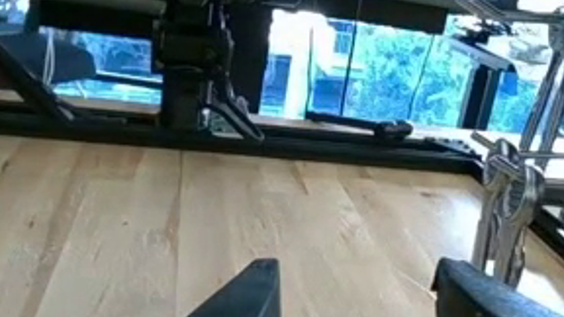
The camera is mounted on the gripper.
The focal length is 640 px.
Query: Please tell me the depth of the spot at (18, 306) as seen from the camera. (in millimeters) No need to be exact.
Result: 412 millimetres
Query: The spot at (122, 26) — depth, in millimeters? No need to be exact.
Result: 1048 millimetres
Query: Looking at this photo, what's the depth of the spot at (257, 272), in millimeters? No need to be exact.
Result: 99 millimetres
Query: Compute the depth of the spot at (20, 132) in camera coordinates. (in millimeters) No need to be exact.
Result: 722 millimetres
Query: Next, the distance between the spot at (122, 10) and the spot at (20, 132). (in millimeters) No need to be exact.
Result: 373 millimetres
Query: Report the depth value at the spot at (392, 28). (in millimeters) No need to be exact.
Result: 1127 millimetres
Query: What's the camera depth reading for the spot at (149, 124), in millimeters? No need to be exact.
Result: 776 millimetres
